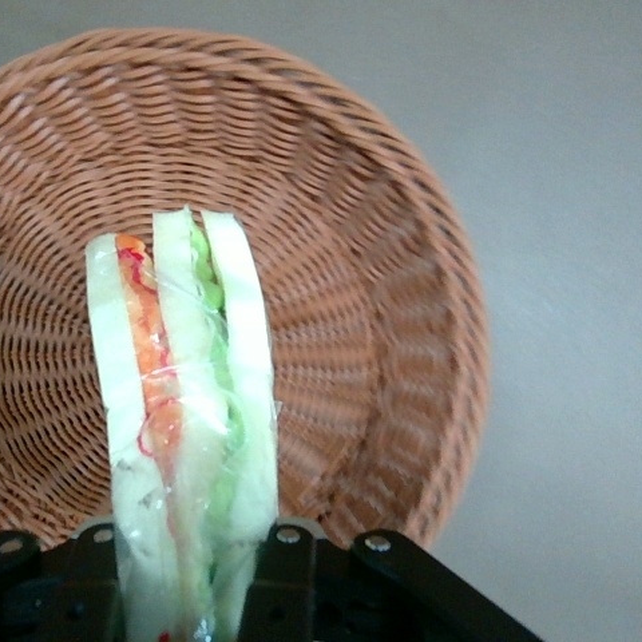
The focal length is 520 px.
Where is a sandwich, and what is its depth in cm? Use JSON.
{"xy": [177, 314], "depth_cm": 14.9}
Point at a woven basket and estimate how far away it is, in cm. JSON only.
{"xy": [102, 130], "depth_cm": 24.9}
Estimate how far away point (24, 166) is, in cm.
25.1
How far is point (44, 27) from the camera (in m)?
0.267
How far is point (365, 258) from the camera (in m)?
0.260
